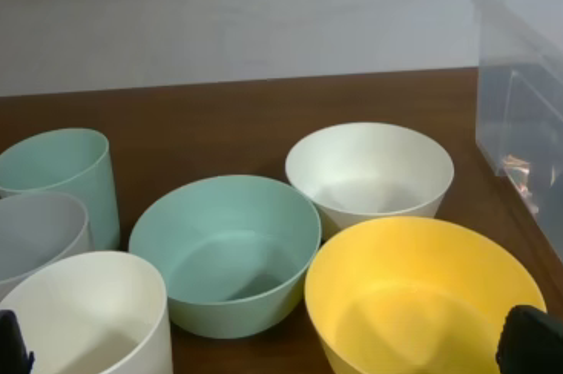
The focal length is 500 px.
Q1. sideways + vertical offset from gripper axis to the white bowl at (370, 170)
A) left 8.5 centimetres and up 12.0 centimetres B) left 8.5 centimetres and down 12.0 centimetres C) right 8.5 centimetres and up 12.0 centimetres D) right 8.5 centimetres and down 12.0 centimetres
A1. D) right 8.5 centimetres and down 12.0 centimetres

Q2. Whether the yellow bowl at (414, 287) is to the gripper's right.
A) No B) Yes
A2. B) Yes

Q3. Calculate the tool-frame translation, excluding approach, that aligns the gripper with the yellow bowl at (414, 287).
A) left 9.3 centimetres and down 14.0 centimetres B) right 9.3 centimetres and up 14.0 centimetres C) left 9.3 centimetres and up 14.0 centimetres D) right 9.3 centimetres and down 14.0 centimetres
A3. D) right 9.3 centimetres and down 14.0 centimetres

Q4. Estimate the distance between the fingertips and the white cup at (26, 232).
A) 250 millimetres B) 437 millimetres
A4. A) 250 millimetres

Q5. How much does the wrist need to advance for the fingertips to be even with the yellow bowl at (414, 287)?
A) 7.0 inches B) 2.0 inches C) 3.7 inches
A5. A) 7.0 inches

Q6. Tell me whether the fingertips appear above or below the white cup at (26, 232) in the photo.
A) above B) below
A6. B) below

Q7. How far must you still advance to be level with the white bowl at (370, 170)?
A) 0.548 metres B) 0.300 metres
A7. B) 0.300 metres

